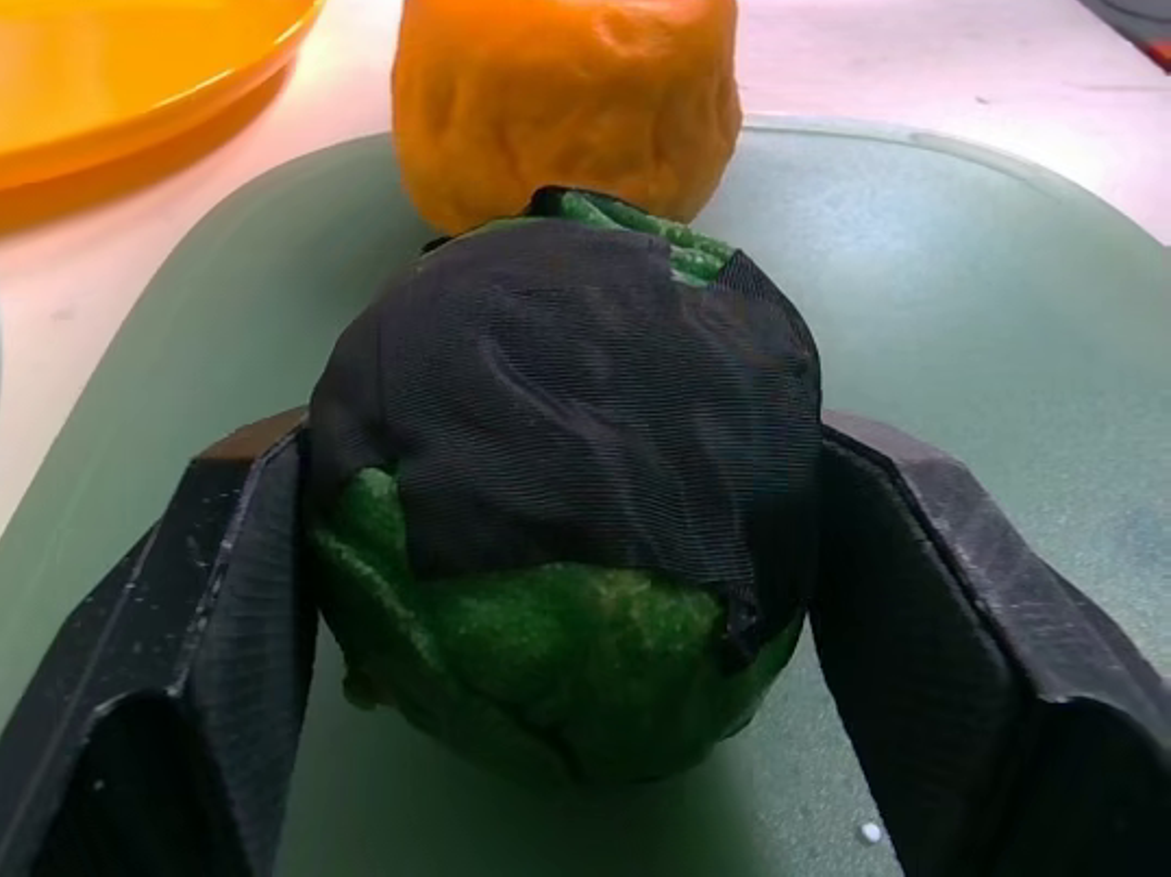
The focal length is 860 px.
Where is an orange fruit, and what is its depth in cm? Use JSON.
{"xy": [569, 48], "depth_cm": 13.8}
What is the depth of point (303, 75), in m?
0.258
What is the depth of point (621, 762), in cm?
7.2
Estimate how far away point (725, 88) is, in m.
0.152
